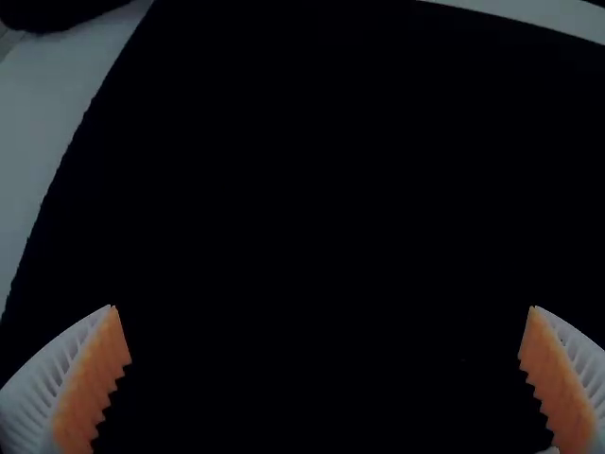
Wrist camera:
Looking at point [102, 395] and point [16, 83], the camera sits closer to point [102, 395].
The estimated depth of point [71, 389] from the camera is 9.3 cm.
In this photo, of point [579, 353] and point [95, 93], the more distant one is point [95, 93].
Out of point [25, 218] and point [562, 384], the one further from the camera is point [25, 218].
